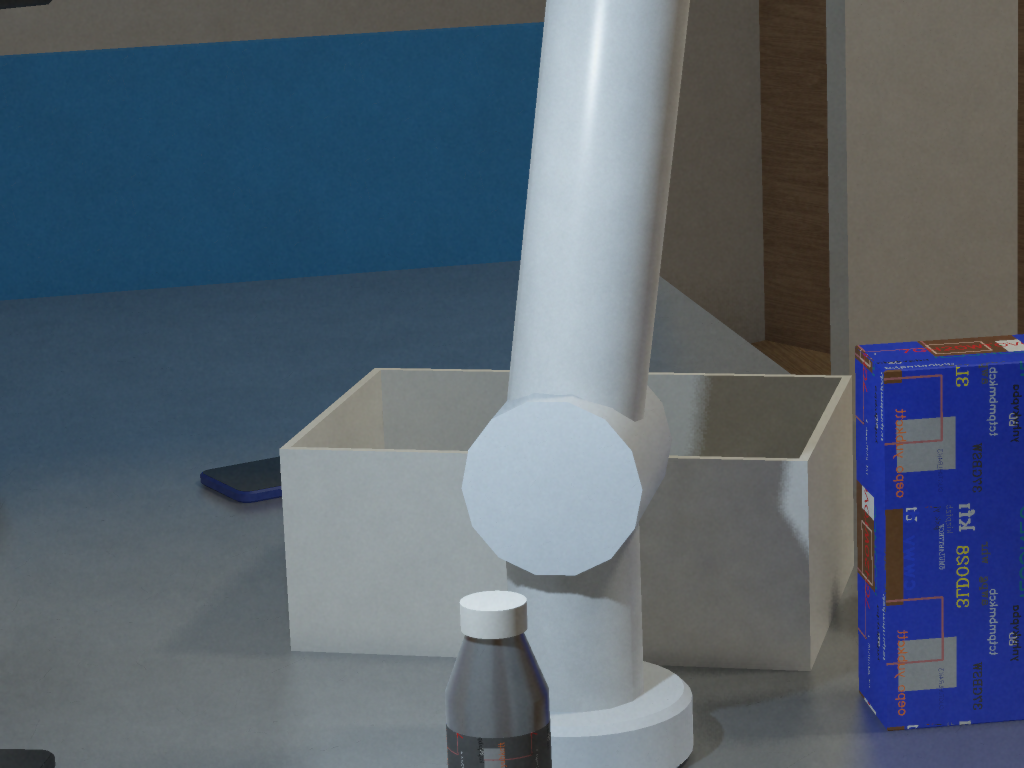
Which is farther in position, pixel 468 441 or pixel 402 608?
pixel 468 441

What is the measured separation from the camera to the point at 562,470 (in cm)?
145.9

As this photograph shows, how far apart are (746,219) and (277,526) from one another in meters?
4.251

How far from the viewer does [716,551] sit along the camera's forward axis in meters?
1.653

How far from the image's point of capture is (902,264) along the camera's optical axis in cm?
416.6

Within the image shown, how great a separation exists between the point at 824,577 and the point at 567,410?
1.027 ft

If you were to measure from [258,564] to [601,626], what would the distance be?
45.0cm

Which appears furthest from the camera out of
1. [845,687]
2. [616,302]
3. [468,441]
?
[468,441]

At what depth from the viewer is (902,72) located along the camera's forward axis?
13.466ft

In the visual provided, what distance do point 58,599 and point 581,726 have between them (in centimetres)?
47.5

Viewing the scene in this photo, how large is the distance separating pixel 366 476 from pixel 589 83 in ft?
1.145

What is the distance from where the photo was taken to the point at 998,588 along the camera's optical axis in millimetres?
1549

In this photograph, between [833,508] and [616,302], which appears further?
[833,508]

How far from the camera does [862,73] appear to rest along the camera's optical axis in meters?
4.093

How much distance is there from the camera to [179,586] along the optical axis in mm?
1856

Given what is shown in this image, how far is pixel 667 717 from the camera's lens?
1.500m

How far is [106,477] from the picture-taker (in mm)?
2117

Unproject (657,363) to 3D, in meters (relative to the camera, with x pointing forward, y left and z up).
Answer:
(2.396, -0.116, 0.016)

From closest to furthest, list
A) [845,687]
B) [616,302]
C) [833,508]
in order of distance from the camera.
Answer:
[616,302]
[845,687]
[833,508]

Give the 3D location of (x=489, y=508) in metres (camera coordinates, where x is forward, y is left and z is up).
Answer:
(1.471, 0.011, -0.061)

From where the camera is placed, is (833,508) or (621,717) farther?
(833,508)

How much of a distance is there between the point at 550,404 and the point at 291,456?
285 mm

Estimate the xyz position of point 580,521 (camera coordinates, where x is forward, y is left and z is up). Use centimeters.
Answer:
(146.3, -3.3, -6.7)
